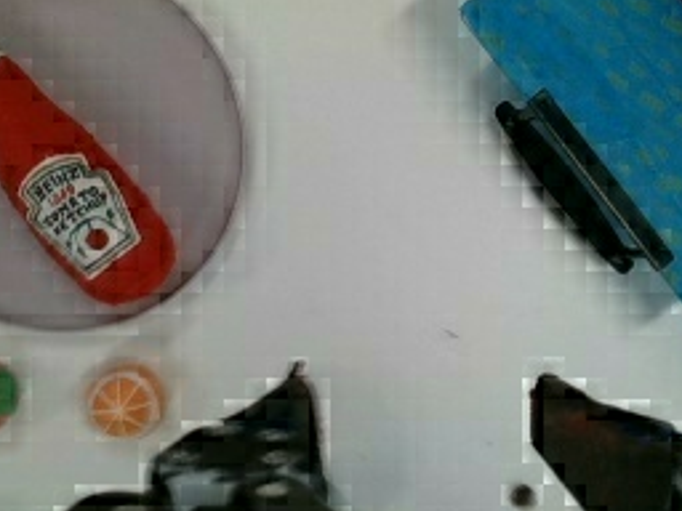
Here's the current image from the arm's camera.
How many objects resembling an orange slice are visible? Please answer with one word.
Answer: One
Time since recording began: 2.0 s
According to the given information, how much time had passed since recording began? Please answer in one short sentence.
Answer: The time since recording began was 2.0 s.
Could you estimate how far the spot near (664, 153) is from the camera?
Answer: 0.569 meters
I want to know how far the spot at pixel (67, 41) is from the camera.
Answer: 0.556 meters
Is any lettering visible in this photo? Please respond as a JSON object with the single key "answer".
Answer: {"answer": "yes"}
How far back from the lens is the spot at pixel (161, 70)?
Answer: 0.566 meters
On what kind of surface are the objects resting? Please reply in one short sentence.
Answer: The objects are resting on a plain white surface.
